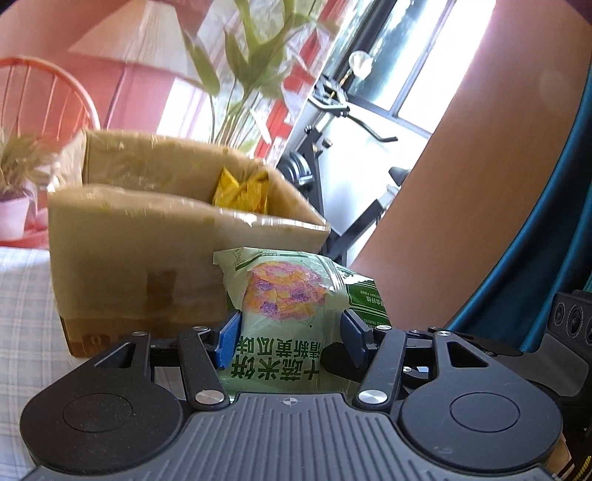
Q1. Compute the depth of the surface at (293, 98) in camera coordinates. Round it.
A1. 65 centimeters, roughly.

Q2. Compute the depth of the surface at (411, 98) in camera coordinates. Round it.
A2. 136 centimeters, roughly.

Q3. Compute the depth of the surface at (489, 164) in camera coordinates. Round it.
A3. 45 centimeters, roughly.

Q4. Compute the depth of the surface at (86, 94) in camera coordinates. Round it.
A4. 31 centimeters, roughly.

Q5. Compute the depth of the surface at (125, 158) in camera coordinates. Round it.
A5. 32 centimeters, roughly.

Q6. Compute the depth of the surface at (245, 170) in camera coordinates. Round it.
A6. 43 centimeters, roughly.

